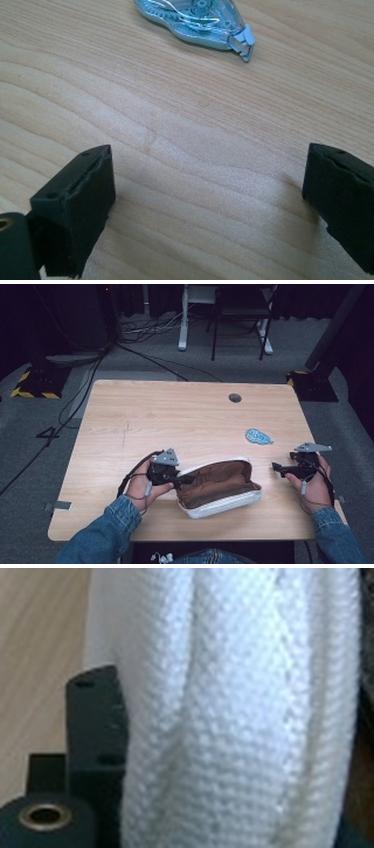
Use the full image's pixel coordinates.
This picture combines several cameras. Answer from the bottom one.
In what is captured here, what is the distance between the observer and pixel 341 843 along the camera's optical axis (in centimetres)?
7.8

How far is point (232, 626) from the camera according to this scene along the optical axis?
7.4cm

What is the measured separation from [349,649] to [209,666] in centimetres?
1.6

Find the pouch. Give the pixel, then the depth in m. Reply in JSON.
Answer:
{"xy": [227, 680], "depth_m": 0.072}

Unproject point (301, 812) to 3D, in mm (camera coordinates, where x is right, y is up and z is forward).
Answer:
(12, -11, 70)

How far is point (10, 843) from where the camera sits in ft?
0.232

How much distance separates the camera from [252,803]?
0.070 metres

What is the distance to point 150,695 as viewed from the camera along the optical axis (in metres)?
0.075

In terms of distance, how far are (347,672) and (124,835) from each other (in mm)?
32

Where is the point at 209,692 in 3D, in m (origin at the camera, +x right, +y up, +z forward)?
(0.002, 0.002, 0.072)

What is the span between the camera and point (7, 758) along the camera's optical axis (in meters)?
0.171

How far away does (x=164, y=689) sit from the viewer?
0.241ft

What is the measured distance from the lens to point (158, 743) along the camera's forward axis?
73 mm
